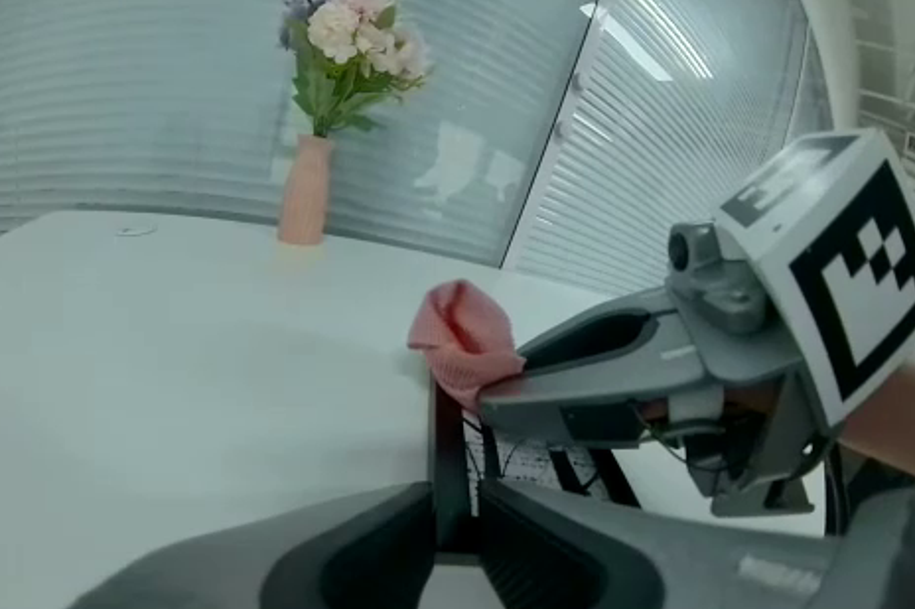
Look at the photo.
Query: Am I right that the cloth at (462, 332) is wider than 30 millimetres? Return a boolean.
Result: True
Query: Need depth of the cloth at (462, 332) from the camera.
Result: 147 millimetres.
